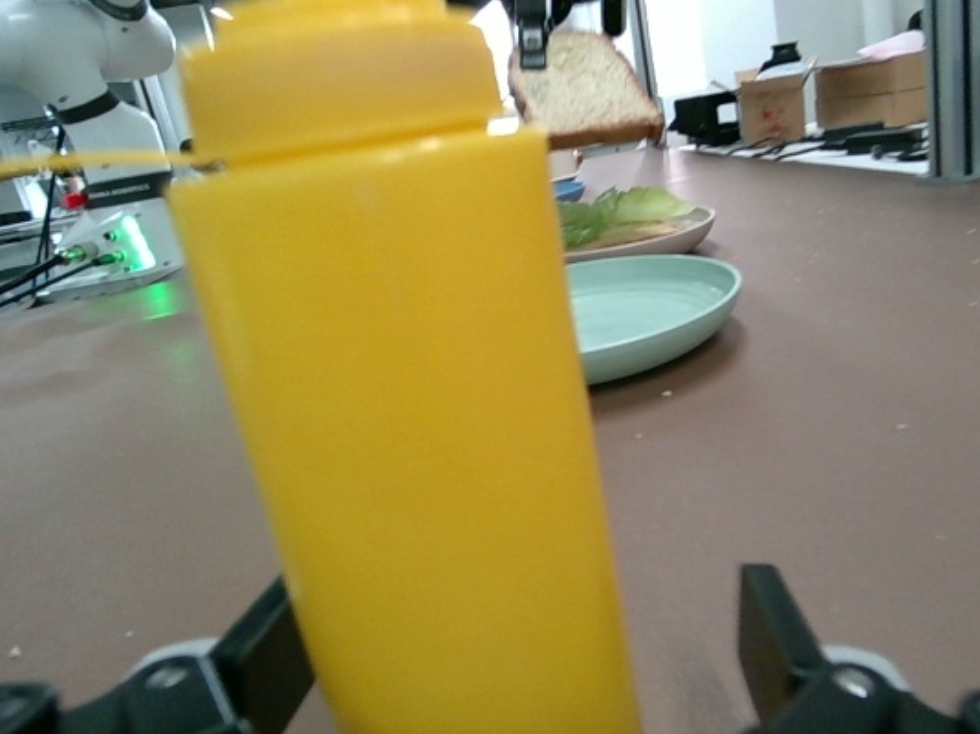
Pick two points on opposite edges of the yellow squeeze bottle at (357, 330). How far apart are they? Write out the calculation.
Real size ≈ 4.2 cm
Edges: (218, 353), (567, 297)
Size in the image = √((567 − 218)² + (353 − 297)²) = 353 px
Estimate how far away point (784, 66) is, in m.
1.499
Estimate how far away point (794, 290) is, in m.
0.465
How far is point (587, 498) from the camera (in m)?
0.097
